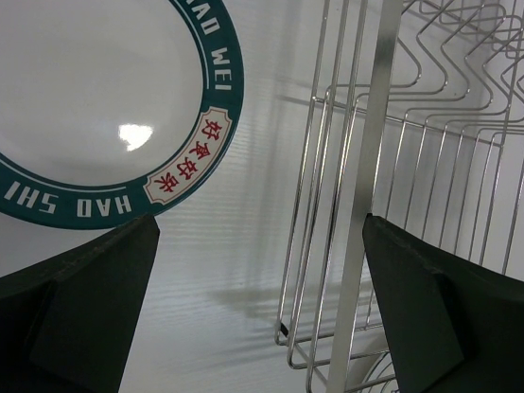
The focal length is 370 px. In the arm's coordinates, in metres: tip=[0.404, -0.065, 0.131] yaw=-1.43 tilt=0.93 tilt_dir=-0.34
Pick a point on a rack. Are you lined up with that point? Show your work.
Rack: pixel (434, 133)
Where the gripper would land, going straight down: (178, 194)
Offset right in the image ≈ 0.276 m
Offset up in the image ≈ 0.041 m
Image right, in the arm's axes = (cos(yaw), sin(yaw)) = (cos(-1.43), sin(-1.43)) = (0.140, -0.990)
Image up, in the arm's axes = (-sin(yaw), cos(yaw)) = (0.990, 0.140)
Move = offset right × image right + offset up × image up = 0.276 × (0.140, -0.990) + 0.041 × (0.990, 0.140) = (0.079, -0.268) m
Target = tip + move = (0.404, -0.065) + (0.079, -0.268) = (0.483, -0.333) m
Length of the move = √(0.079² + (-0.268)²) = 0.279 m
Lined up (within 0.02 m)? 0.279 ≥ 0.02, so no
